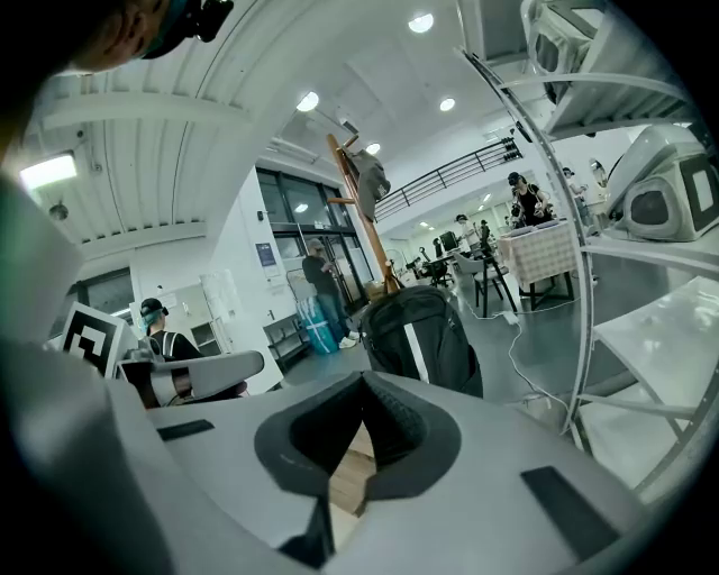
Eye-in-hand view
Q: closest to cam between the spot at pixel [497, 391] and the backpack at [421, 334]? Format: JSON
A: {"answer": "backpack at [421, 334]"}
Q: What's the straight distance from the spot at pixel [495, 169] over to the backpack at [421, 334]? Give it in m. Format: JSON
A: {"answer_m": 6.113}
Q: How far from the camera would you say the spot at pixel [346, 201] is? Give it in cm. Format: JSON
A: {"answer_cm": 53.9}
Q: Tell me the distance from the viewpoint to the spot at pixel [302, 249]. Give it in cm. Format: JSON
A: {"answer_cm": 383.1}
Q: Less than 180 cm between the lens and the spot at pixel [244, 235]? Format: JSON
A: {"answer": false}
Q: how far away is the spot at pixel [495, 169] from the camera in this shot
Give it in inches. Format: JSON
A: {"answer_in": 142.2}
